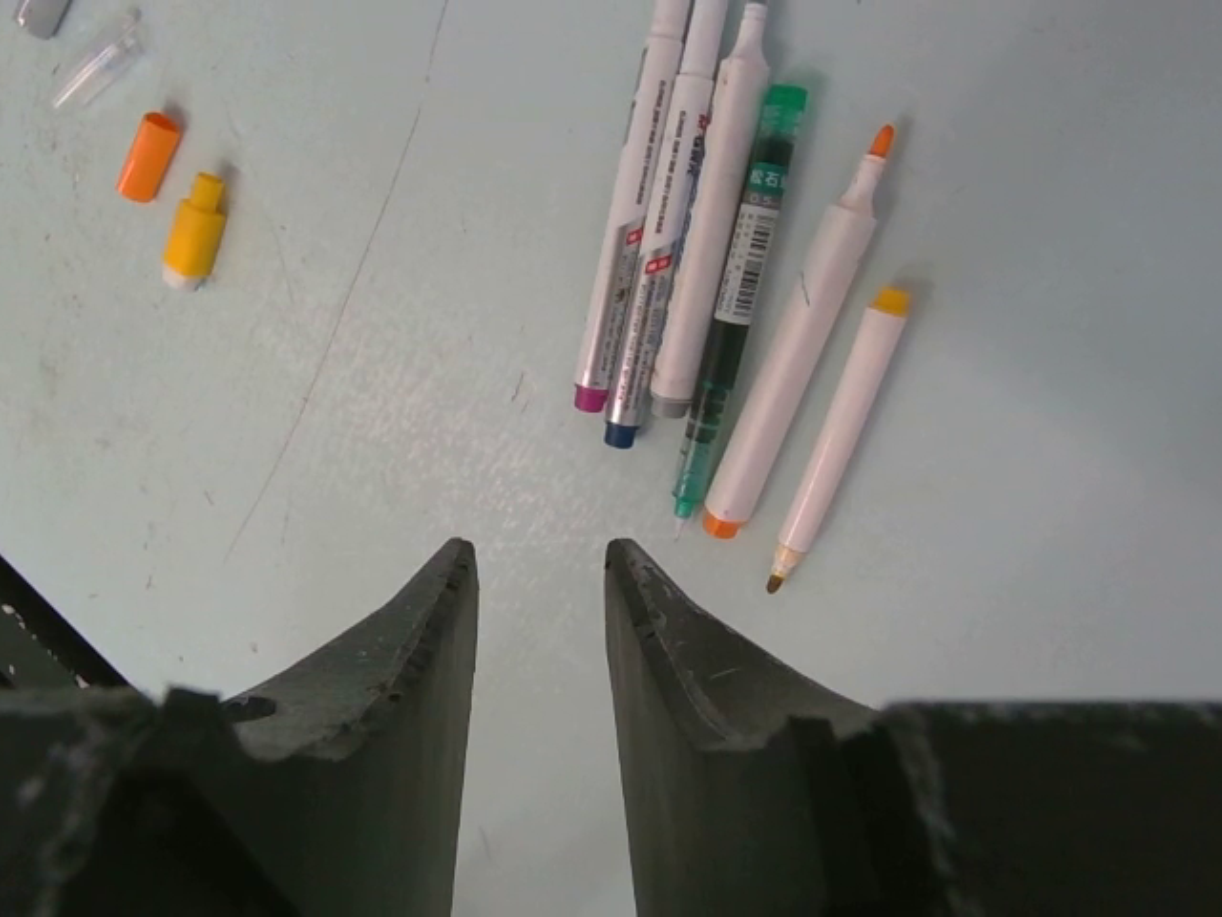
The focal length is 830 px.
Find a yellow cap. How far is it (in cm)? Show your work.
Pixel: (199, 220)
Endpoints: (180, 286), (212, 176)
Size in the image = √((212 − 180)² + (286 − 176)²) = 115 px
Physical size ≈ 3.9 cm
Depth = focal length × physical size ÷ size in the image = 830 × 3.9 ÷ 115 = 28.1 cm
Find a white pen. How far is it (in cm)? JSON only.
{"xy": [886, 314], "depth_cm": 20.0}
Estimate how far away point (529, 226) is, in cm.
24.1
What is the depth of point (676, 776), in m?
0.06
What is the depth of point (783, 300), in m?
0.22
